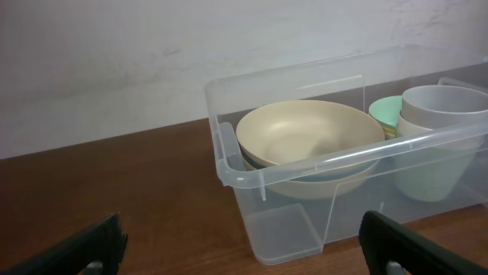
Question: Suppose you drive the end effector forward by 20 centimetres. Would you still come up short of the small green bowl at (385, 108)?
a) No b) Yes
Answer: b) Yes

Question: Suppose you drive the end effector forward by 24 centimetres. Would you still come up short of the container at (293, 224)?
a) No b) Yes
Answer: a) No

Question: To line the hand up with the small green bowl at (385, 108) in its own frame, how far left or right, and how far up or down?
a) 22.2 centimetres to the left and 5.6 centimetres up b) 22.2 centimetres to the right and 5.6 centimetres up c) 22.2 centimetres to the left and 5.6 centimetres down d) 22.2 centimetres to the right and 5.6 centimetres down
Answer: d) 22.2 centimetres to the right and 5.6 centimetres down

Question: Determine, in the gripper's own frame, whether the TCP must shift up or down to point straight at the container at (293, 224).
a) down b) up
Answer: a) down

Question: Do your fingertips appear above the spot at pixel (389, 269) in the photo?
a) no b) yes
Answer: b) yes

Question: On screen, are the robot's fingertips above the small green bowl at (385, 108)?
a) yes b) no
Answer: b) no

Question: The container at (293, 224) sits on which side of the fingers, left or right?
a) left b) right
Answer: b) right

